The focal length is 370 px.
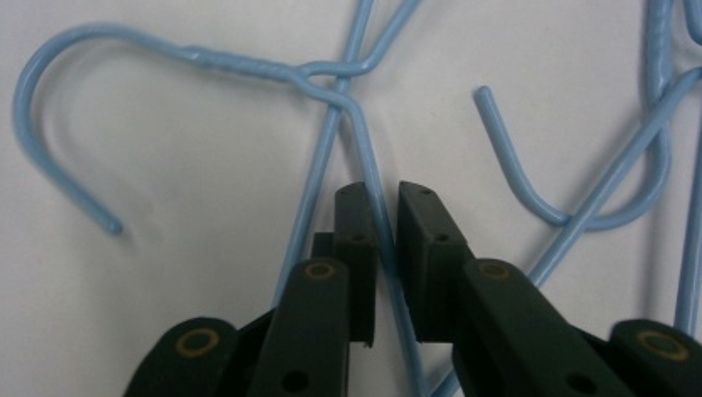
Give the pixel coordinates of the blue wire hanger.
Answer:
[364, 157]

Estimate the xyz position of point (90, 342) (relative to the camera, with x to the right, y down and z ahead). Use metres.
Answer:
(-0.079, 0.043, 0.109)

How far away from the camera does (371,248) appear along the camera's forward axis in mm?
73

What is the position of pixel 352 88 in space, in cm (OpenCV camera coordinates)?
(0.0, -3.5, 11.6)

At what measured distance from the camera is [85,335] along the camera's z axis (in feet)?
0.358

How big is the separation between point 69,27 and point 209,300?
0.100 metres

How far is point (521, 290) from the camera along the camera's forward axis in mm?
62

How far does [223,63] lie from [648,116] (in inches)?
5.33

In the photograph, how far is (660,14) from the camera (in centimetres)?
11.7

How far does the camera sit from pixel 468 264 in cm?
6.9

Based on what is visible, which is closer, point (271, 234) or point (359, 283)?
point (359, 283)

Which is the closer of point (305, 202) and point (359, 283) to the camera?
point (359, 283)

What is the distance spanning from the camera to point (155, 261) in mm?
111

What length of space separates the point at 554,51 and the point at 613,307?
0.082m

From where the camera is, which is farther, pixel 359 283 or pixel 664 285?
pixel 664 285

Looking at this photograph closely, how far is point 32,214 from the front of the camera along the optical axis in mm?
113

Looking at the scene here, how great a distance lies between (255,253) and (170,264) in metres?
0.026

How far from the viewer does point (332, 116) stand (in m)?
0.114
